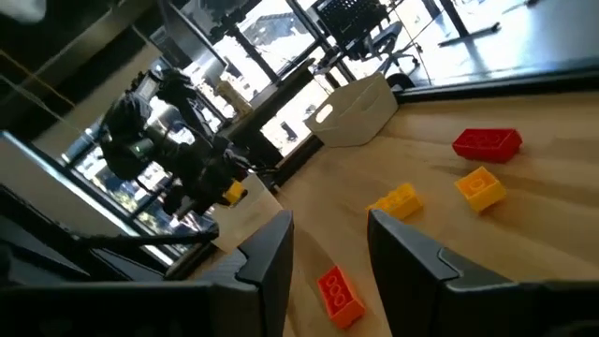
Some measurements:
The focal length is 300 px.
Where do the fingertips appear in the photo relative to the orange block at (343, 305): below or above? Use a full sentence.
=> In the photo, the fingertips are above the orange block at (343, 305).
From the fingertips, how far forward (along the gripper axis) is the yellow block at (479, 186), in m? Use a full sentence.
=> The remaining forward travel before the fingers are even with the yellow block at (479, 186) is 0.178 m.
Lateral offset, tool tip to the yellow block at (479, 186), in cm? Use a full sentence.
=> Lining my fingers up with the yellow block at (479, 186) takes a sideways move of 16.1 cm right.
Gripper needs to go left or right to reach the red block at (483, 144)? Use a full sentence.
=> The red block at (483, 144) lies to the gripper's right.
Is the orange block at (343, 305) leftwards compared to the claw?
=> No
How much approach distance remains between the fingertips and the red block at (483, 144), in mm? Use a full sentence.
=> The forward offset of the red block at (483, 144) from the gripper's fingertips along the approach axis is 228 mm.
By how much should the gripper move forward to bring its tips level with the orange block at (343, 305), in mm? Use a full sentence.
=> Moving straight along its axis, the tool tip reaches the level of the orange block at (343, 305) after 139 mm.
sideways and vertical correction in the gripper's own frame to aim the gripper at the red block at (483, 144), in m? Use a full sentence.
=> The sideways and vertical offset from the gripper's axis to the red block at (483, 144) is 0.186 m right and 0.036 m down.
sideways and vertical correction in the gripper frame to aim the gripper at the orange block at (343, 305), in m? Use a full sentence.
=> Aligning the claw with the orange block at (343, 305) in the tool frame takes 0.027 m right and 0.177 m down.
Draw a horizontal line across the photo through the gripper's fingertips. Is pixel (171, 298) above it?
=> No.
